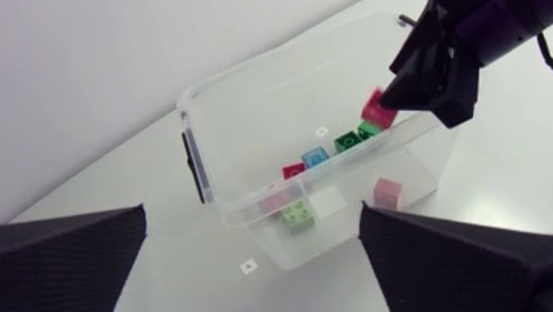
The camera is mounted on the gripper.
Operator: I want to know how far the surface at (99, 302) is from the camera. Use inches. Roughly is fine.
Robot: 3 inches
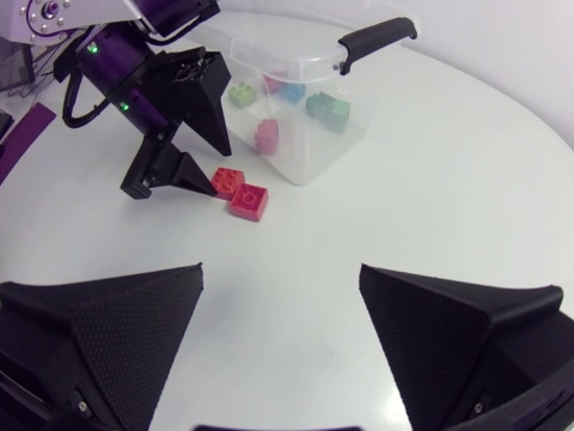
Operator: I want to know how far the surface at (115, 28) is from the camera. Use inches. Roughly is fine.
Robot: 6 inches
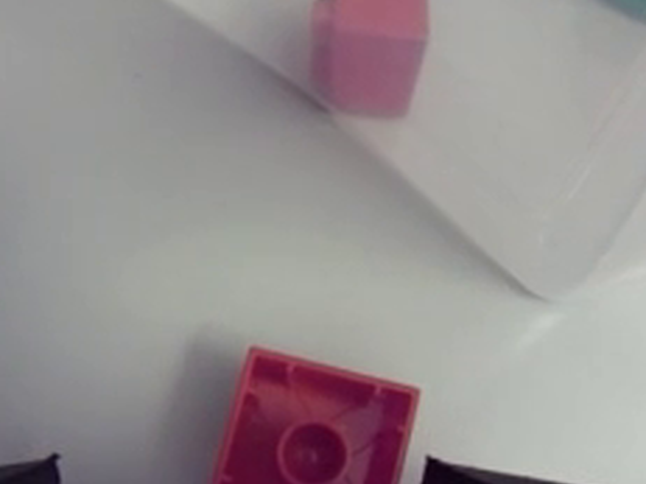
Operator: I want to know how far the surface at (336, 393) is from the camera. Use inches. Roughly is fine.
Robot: 4 inches
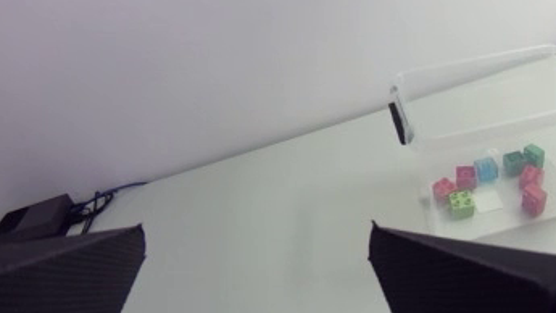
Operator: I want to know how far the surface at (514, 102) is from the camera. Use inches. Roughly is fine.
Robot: 18 inches
